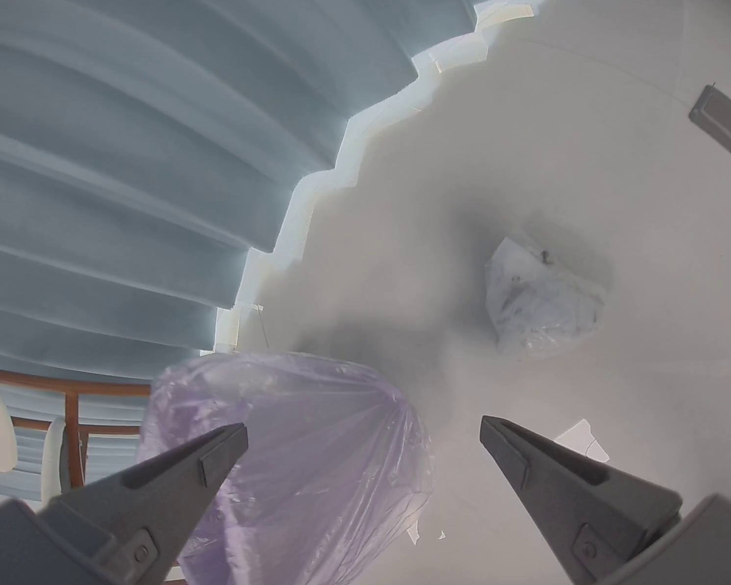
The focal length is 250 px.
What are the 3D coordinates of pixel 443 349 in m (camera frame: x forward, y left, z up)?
(0.295, -0.094, -0.068)

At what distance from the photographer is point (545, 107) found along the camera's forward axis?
0.247 meters

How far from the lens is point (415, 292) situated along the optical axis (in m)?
0.339

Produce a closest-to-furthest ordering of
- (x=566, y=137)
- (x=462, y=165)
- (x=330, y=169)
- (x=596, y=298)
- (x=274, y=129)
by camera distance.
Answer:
(x=596, y=298)
(x=566, y=137)
(x=462, y=165)
(x=274, y=129)
(x=330, y=169)

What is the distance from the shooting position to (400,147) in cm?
41.1

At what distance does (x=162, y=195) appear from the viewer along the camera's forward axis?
0.347 meters

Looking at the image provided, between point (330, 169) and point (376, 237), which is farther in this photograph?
point (330, 169)

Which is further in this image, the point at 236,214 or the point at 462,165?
the point at 236,214

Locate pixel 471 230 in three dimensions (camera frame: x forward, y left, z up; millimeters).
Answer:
(301, -132, 78)

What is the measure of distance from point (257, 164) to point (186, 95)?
0.186 meters

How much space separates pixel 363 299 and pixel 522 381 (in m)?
0.244

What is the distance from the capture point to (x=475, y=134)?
31.6 centimetres

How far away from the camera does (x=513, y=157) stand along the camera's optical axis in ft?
0.895

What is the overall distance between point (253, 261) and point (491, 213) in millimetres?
565

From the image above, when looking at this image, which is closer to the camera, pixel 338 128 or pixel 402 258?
pixel 402 258

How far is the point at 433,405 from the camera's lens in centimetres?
28.5

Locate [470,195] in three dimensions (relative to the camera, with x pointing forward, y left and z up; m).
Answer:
(0.309, -0.137, 0.127)

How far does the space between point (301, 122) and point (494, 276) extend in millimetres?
406

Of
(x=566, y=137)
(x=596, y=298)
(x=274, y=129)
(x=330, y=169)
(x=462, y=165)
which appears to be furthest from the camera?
(x=330, y=169)

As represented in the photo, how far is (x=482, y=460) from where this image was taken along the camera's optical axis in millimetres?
225

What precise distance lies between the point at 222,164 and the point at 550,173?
20.19 inches

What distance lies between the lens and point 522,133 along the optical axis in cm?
26.6

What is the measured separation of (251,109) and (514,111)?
400mm
